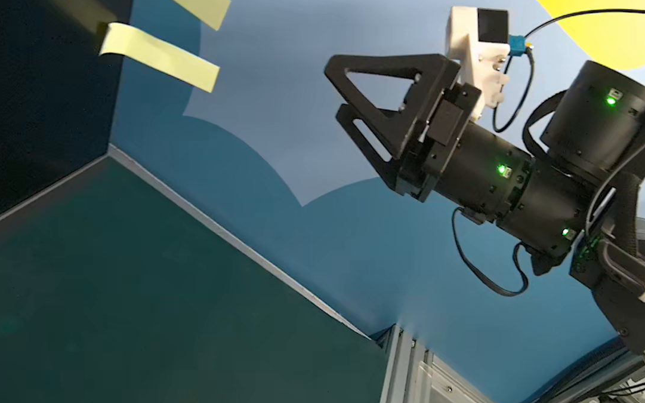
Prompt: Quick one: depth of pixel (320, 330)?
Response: 616 millimeters.

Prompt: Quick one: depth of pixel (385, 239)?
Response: 632 millimeters.

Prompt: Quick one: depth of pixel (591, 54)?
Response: 417 millimeters.

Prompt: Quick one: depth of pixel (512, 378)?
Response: 695 millimeters.

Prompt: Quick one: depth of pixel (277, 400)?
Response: 515 millimeters.

